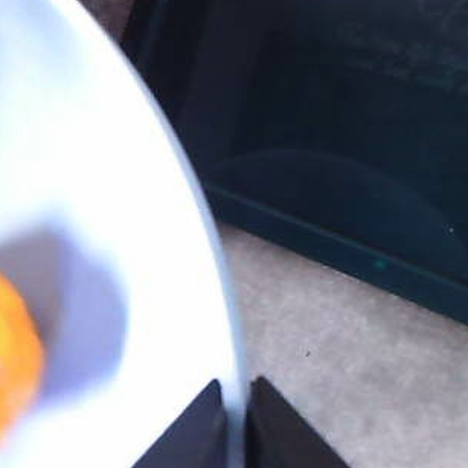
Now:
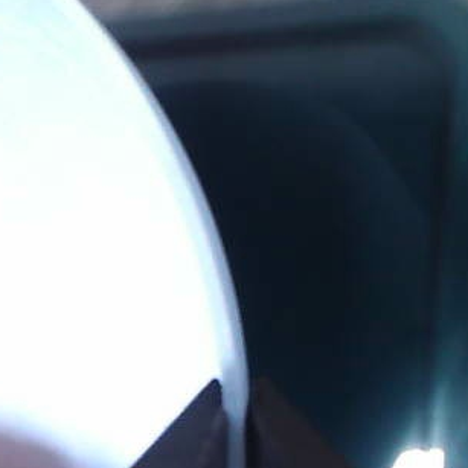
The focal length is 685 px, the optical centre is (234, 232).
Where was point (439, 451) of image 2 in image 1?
out of view
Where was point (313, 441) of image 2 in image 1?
on the gripper
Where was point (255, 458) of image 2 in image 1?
on the gripper
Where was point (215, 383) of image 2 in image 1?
on the gripper
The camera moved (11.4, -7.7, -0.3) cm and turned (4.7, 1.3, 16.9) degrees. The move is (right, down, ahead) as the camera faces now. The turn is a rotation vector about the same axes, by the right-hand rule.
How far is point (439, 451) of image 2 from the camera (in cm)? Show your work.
Same point in image 1: out of view, so can't triangulate
Depth by eye ≈ 15.8 cm
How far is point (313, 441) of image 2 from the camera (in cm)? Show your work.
Same point in image 1: it moves with the camera, so can't triangulate
Depth by eye ≈ 9.4 cm
